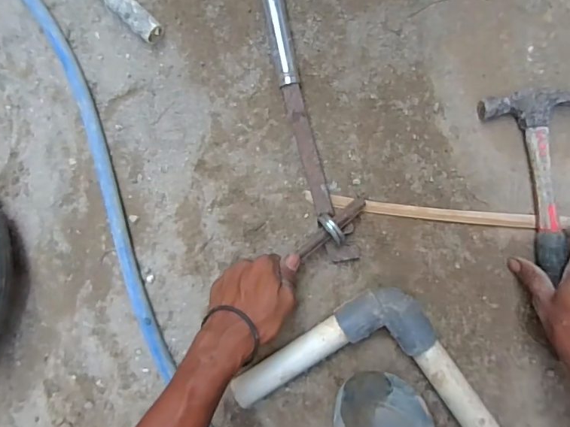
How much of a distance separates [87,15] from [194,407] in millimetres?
465

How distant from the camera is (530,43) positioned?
1.592 feet

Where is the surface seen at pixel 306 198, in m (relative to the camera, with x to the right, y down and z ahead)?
(0.023, -0.018, 0.512)

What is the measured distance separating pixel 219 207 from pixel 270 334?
164 millimetres

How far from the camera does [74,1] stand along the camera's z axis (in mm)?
528

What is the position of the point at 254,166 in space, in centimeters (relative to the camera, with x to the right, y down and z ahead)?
(-3.7, -5.7, 51.9)

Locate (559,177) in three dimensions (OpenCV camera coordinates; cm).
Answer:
(29.1, -4.0, 48.9)

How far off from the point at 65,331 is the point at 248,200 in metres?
0.277

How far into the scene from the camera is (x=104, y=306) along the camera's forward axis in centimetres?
54.0

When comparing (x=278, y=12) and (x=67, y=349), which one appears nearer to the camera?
(x=278, y=12)

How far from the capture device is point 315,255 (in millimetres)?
518

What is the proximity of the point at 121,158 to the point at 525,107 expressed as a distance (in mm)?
455

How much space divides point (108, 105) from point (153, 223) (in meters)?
0.156

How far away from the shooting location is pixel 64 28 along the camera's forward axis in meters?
0.525

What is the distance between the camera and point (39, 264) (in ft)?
1.785

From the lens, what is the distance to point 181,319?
529mm

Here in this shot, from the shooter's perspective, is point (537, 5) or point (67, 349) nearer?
point (537, 5)

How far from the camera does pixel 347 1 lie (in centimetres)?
50.4

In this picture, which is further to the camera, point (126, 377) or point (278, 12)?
point (126, 377)

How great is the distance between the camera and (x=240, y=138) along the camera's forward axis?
0.520 metres

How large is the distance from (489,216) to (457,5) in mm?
237
